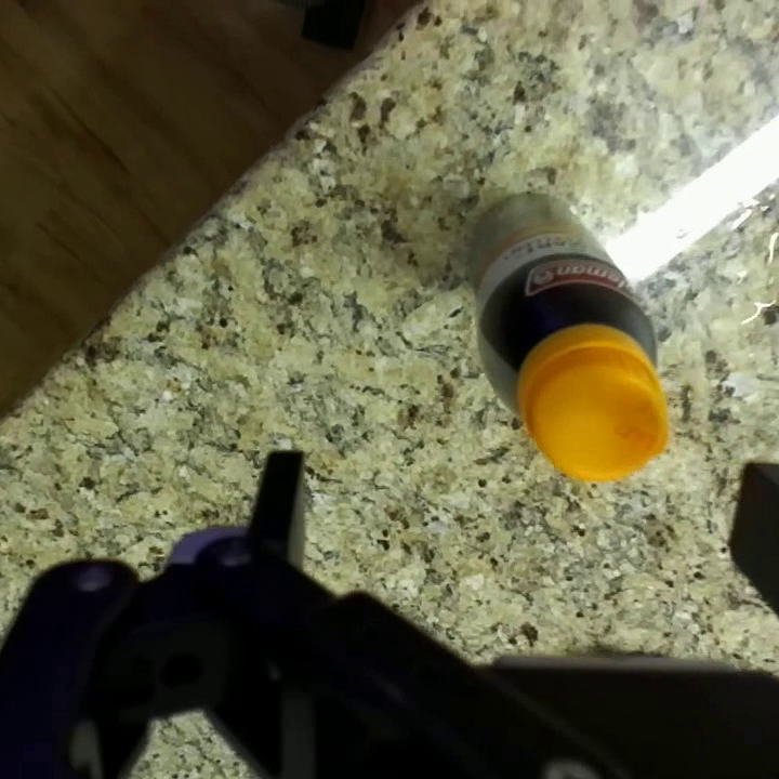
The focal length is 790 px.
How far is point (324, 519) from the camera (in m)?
0.43
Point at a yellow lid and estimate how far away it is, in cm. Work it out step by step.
Pixel: (590, 396)
Edge pixels: (557, 332), (628, 474)
Size in the image = sqrt((628 - 557)**2 + (474 - 332)**2) = 159 px
Real size ~ 4.2 cm
Distance from the camera = focal length * real size / size in the image = 790 * 4.2 / 159 = 20.9 cm
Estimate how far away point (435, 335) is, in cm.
38.5
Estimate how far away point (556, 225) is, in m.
0.29
